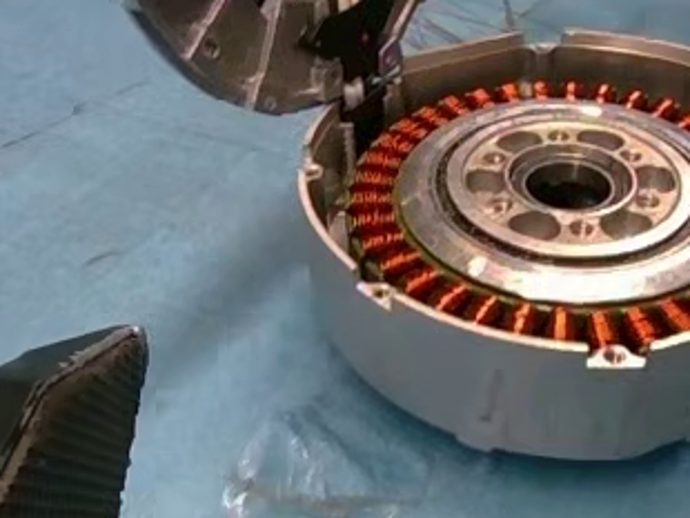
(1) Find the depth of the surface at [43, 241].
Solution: 19 centimeters
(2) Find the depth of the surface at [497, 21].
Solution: 26 centimeters
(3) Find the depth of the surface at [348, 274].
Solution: 13 centimeters
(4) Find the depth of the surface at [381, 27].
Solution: 17 centimeters
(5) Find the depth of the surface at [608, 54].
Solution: 18 centimeters
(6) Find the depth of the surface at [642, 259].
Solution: 14 centimeters
